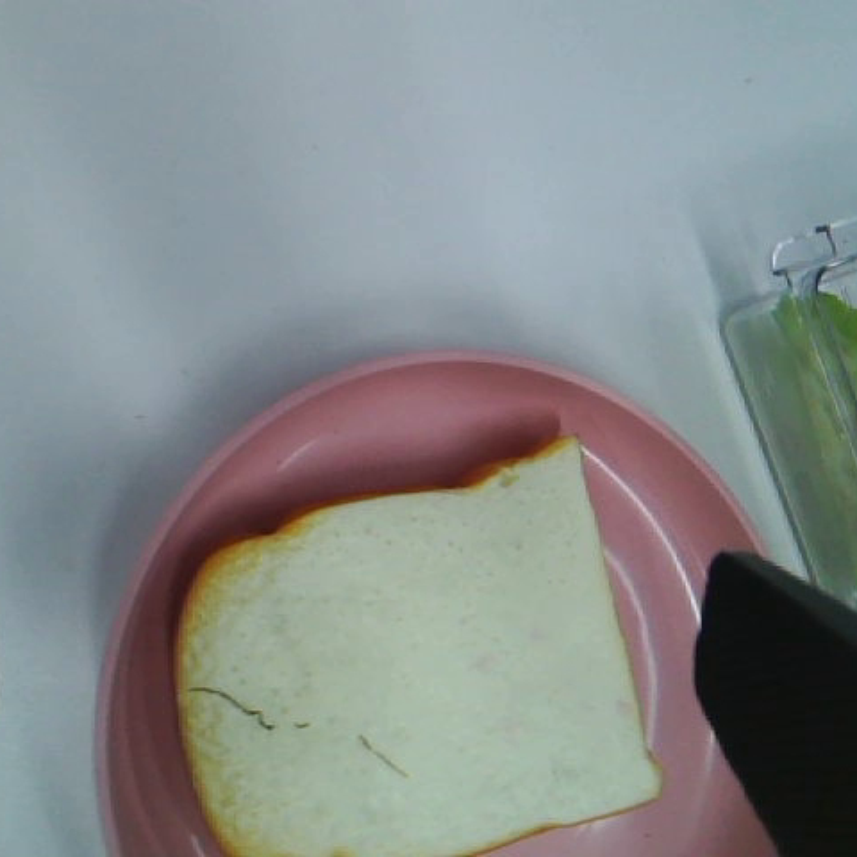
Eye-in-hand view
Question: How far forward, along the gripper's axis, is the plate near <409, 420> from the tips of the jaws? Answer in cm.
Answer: 14.5cm.

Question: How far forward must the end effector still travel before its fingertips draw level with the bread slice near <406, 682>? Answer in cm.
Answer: 10.2cm.

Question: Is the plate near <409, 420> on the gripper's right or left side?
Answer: Right.

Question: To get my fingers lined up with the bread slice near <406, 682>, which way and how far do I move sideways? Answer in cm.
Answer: Right 1.9cm.

